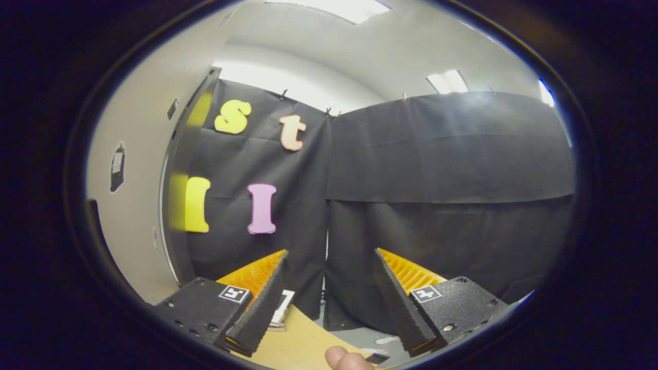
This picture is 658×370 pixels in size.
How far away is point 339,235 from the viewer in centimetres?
84.7

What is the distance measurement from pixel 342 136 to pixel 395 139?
32.4 cm

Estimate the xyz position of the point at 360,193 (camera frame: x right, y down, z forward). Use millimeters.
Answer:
(142, 23, 767)

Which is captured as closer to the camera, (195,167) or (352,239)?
(195,167)

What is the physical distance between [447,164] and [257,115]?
34.89 inches

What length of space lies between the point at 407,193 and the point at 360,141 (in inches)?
14.88

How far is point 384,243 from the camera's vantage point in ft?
2.117

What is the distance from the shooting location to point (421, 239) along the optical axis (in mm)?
540

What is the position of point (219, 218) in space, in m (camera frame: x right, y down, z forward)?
(-0.489, 0.145, 0.598)

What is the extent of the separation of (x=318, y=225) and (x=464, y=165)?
2.514ft

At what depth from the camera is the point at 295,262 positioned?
797mm

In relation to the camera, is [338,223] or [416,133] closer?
[416,133]

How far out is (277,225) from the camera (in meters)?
0.769

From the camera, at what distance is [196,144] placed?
521mm

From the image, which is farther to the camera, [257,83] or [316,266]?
[316,266]

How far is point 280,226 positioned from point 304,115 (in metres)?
0.694

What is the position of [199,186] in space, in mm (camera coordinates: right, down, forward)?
(-566, -12, 546)

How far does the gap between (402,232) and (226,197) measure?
765 millimetres

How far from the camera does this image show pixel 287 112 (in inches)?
31.08

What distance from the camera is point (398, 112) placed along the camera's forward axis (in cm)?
64.3

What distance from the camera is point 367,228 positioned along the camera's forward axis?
0.731m
